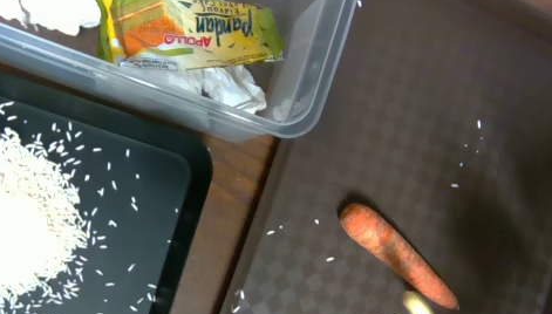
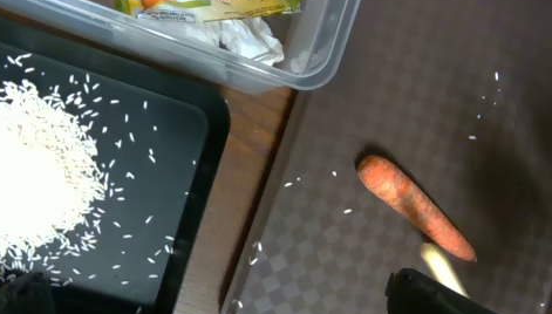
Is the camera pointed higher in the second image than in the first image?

No

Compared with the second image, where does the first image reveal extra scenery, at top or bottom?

Top

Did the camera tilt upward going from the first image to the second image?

No

